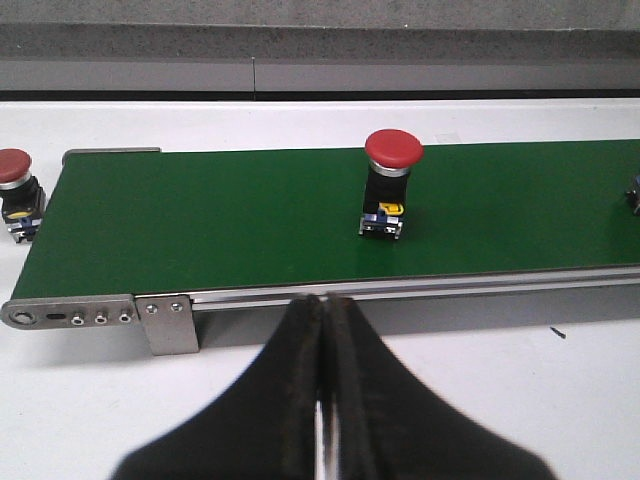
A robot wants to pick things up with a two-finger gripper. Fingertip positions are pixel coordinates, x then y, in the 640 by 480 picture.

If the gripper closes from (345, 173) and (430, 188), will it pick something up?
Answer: Yes

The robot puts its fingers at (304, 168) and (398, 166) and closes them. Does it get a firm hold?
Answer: No

